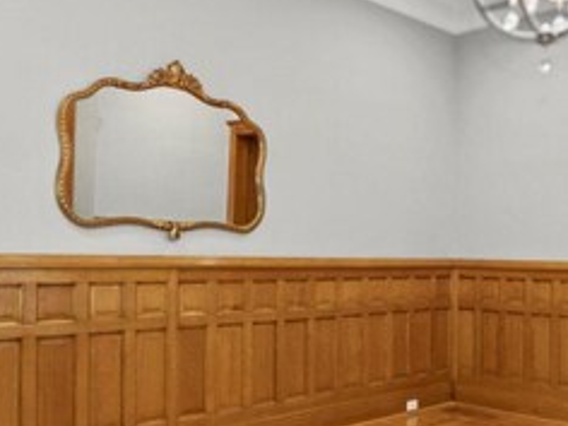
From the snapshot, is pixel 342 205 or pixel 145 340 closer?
pixel 145 340

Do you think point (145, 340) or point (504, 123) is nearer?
point (145, 340)

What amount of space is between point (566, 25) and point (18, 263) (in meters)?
2.72

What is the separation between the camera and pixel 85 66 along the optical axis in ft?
13.1

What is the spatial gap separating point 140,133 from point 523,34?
2.30m

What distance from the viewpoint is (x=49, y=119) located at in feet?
12.7

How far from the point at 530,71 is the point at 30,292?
3.83 metres

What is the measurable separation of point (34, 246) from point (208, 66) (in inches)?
57.9

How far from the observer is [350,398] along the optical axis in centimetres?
510

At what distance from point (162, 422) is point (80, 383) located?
0.56 meters

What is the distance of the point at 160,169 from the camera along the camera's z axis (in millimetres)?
4265

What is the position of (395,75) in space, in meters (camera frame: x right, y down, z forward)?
(0.89, -1.04, 5.59)

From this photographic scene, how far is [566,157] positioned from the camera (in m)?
5.14

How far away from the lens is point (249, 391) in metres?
4.57

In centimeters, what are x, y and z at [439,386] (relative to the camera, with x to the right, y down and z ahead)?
(127, 142, 568)

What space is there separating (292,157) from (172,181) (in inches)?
36.4

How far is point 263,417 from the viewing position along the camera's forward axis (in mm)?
4614

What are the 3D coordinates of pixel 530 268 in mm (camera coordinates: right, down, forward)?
(1873, 420, 5246)

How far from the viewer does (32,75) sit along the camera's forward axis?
3.82m

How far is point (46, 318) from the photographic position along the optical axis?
150 inches
